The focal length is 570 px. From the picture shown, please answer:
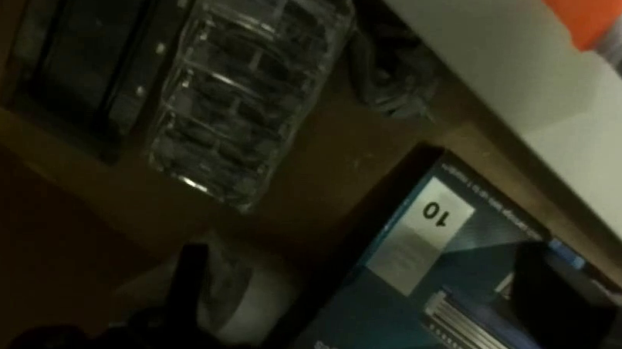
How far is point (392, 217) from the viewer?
0.19 meters

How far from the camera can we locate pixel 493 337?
20.1 centimetres

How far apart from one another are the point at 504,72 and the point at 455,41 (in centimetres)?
1.6

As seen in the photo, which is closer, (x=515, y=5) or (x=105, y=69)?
(x=515, y=5)

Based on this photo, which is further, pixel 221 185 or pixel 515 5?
pixel 221 185

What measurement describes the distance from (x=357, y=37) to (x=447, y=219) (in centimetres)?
6.6

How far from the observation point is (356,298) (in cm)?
19.3

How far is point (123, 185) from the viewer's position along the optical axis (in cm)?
21.9

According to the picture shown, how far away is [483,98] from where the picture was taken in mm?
164

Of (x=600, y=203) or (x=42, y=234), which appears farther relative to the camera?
(x=42, y=234)

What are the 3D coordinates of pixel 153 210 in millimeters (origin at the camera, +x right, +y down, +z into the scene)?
(-63, 15, 222)

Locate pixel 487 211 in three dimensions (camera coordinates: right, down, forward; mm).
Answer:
(57, 12, 189)

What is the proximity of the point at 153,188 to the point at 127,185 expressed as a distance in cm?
1.1

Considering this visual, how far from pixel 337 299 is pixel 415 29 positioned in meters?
0.09

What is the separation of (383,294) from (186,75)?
0.10 m

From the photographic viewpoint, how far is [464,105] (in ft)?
0.63

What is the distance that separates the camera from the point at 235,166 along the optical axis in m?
0.20

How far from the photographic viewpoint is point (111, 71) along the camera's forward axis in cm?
18.4

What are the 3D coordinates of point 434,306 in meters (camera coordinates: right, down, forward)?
(0.042, 0.045, 0.197)

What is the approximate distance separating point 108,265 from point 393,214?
114mm

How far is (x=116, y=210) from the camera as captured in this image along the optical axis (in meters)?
0.22
